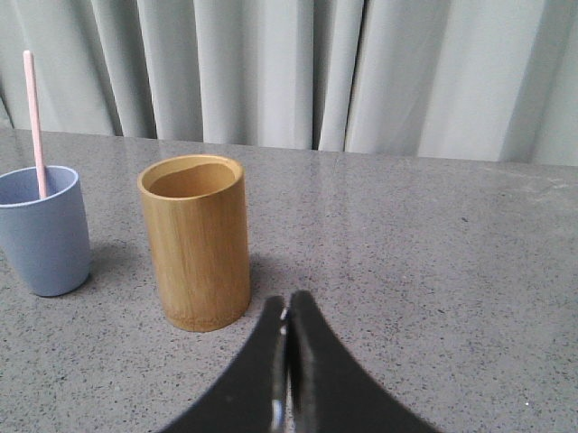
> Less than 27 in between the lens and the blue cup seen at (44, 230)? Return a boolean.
True
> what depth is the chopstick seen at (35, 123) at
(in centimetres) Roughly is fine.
I'd say 41 cm.
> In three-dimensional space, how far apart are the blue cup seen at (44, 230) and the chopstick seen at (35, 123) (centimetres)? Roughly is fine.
Around 10 cm.
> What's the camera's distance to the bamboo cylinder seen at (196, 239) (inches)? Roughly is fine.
About 13 in from the camera.
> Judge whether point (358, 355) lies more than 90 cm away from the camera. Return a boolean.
False
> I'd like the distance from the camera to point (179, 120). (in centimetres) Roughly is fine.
Around 77 cm.
